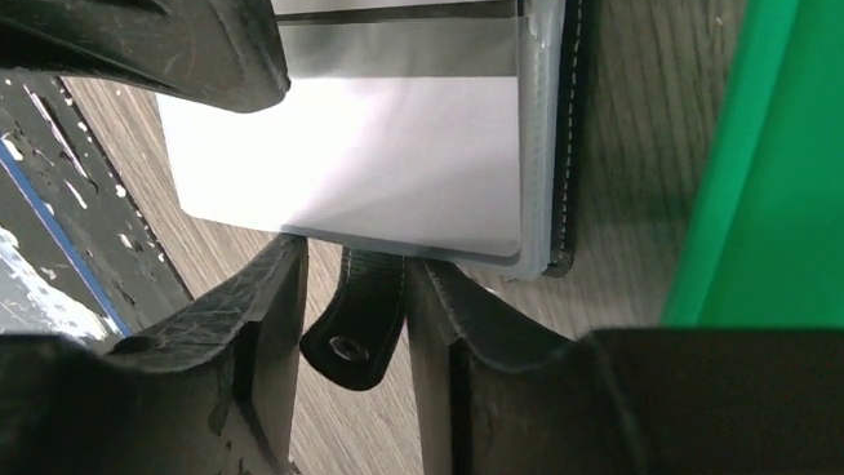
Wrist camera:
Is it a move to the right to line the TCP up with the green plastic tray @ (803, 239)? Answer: yes
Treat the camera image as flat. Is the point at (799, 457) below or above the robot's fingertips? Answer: below
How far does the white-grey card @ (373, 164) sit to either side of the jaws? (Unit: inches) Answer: right 0.2 inches
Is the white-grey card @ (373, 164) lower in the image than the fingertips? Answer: no
